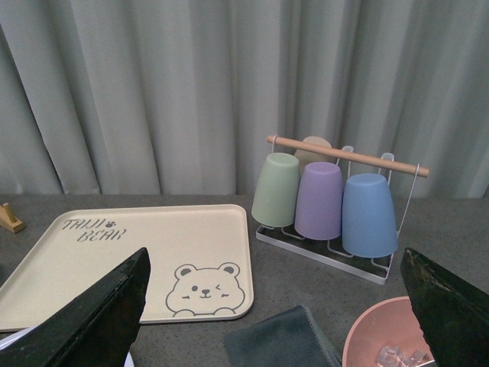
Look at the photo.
**Please say whether the pink bowl near <374, 328> lies to the right of the robot's hand. Return JSON.**
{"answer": true}

**Quick one: in the hand's frame, is the pink bowl near <374, 328> up or down from the tool line, and how far? (in inches) Round it. Return JSON. Positive means up.**
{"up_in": -9}

**Report the depth value at the pink bowl near <374, 328>. (in inches) Round it. Return JSON.**
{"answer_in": 13}

